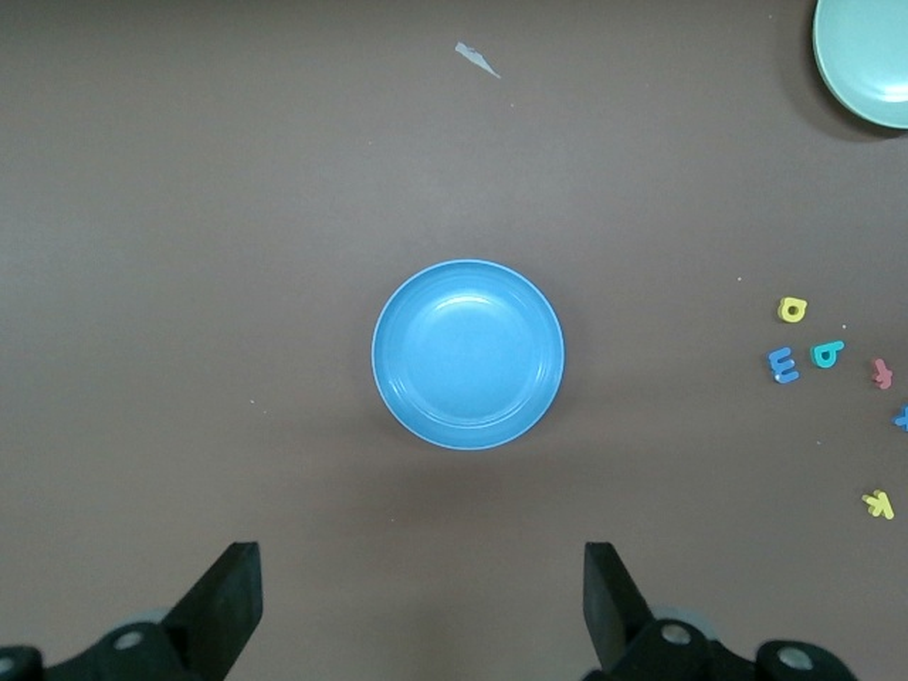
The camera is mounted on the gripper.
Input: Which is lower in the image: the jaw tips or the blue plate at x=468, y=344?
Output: the jaw tips
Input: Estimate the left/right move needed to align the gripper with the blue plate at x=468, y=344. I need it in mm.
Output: right: 21 millimetres
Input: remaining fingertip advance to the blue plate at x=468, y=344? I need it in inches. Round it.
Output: ~16 inches
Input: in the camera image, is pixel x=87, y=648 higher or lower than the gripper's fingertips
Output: lower
